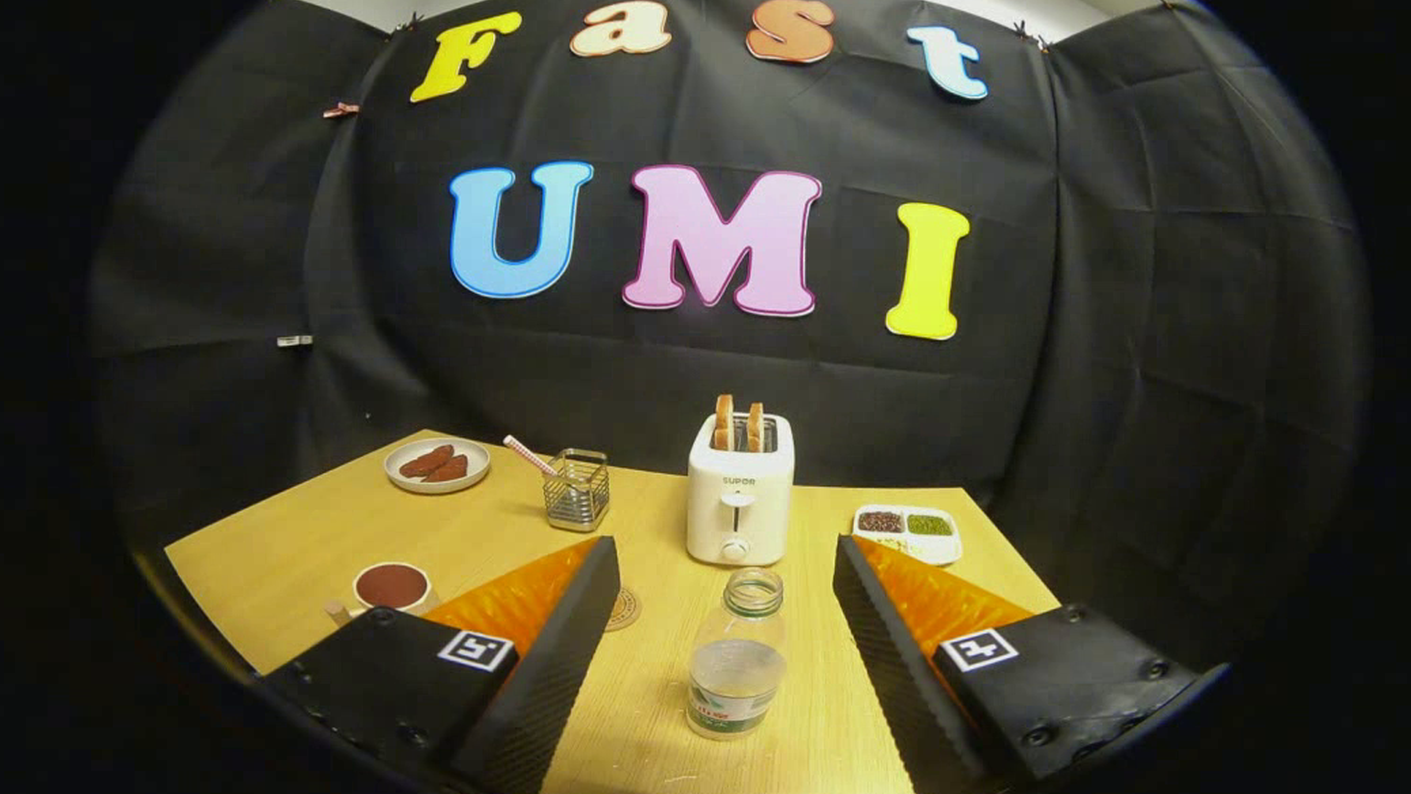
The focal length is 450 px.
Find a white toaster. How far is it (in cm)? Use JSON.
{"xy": [737, 480], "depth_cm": 45.9}
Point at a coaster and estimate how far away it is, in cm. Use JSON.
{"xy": [628, 609], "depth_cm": 38.0}
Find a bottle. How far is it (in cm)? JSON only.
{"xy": [737, 654], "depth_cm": 19.6}
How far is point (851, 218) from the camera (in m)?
0.754
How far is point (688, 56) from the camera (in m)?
0.701
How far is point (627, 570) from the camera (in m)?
0.453
